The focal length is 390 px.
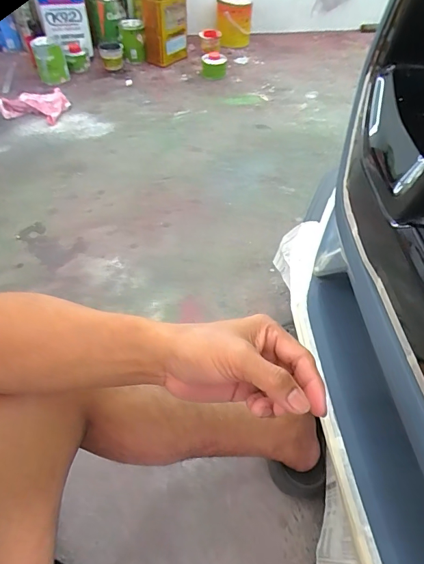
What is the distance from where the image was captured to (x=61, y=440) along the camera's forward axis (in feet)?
1.428

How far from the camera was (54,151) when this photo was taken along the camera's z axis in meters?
1.215

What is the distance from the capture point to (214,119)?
1306 mm

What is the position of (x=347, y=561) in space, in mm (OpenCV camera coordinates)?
(156, 324, 455)

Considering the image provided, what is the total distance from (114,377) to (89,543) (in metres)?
0.370

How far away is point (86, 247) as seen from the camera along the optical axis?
950 mm

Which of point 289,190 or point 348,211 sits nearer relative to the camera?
point 348,211

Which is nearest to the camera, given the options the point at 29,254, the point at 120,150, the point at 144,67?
the point at 29,254

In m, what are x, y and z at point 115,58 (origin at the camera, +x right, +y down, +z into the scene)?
(-0.380, -0.880, 1.547)

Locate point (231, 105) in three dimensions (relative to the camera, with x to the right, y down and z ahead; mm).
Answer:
(68, -617, 1374)

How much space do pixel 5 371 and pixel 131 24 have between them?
5.189ft

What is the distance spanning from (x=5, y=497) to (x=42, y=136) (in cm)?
115.8

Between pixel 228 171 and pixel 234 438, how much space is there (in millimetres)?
823

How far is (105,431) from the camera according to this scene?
462 millimetres

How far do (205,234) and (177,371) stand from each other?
0.679 metres

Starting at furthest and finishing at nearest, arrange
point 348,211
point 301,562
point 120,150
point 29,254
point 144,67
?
point 144,67, point 120,150, point 29,254, point 301,562, point 348,211

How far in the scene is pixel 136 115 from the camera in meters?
1.355

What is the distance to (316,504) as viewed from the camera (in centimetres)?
59.2

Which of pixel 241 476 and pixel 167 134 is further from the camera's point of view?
pixel 167 134

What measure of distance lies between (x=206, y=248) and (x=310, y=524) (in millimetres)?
591

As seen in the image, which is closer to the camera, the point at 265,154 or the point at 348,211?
the point at 348,211

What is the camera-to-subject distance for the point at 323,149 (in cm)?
121.6

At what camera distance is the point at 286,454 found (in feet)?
1.864
